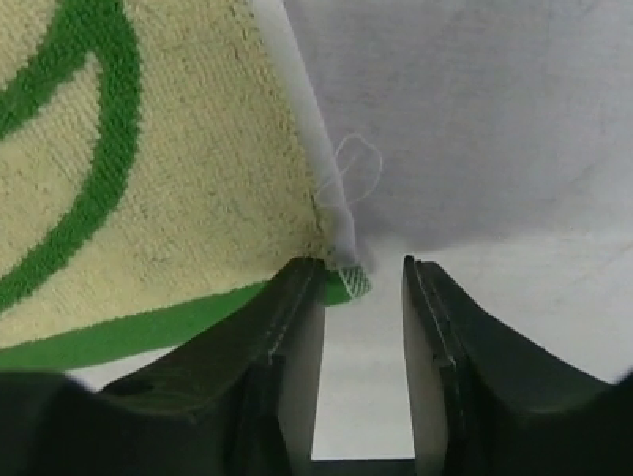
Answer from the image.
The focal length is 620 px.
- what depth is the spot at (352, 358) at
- 19.0 centimeters
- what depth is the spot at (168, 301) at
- 16.6 centimeters
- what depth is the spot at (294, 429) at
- 9.9 centimeters
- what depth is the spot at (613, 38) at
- 11.7 centimeters
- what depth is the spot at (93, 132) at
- 12.7 centimeters
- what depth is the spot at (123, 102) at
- 12.2 centimeters
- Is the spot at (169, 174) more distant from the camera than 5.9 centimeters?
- yes
